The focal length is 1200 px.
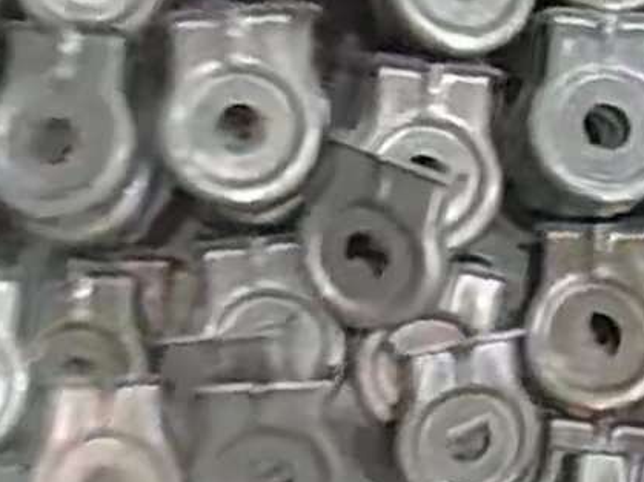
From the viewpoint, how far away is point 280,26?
29.49 inches

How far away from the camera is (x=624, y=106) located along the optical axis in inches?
28.86

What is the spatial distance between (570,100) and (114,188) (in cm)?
28.8

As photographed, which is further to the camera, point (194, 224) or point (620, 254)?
point (194, 224)

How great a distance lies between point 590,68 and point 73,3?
33.1 centimetres

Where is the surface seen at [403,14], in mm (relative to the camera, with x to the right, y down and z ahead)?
(51, -142, 750)

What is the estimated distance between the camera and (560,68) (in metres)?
0.73

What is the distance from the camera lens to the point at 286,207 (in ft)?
2.52

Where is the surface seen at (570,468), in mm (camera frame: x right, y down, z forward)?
(161, 148, 770)

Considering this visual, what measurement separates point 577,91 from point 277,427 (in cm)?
28.0

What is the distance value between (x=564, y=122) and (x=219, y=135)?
0.702 ft

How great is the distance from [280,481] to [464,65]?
0.940ft

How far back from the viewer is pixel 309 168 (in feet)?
2.44

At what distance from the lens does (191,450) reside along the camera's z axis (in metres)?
0.78

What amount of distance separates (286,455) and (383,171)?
0.625 feet

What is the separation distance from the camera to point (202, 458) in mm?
766

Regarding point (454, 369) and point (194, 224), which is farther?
point (194, 224)

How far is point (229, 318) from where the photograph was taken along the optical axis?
785mm

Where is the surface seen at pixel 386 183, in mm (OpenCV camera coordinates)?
(40, -35, 736)

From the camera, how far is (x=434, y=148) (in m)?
0.74
